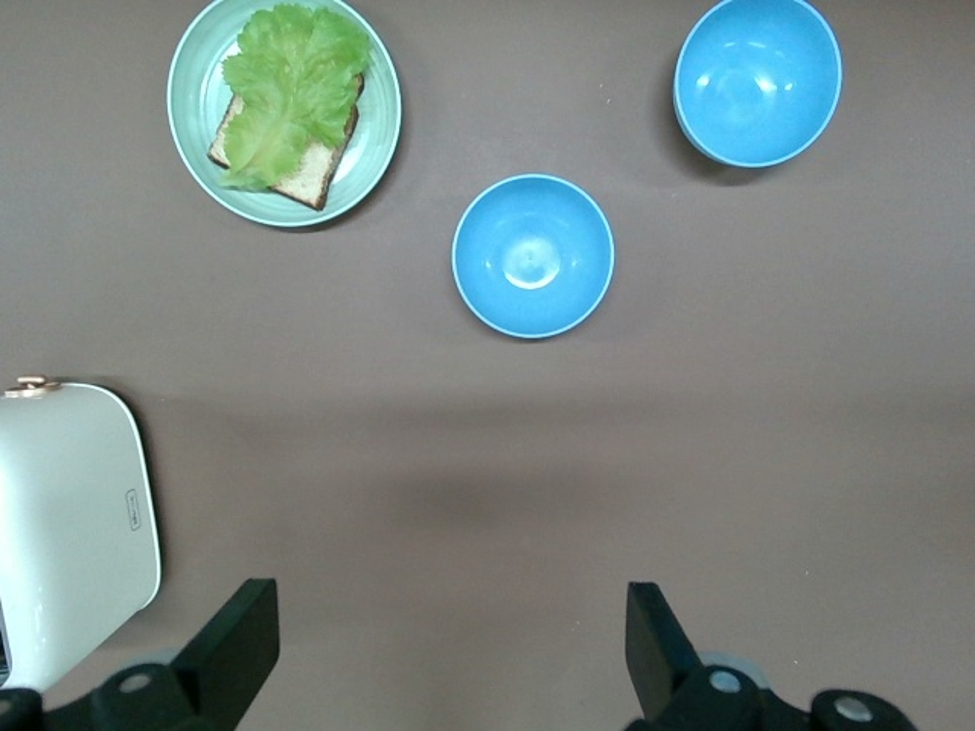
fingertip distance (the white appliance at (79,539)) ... 44.1cm
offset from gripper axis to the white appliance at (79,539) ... 31.7cm left, 9.7cm down
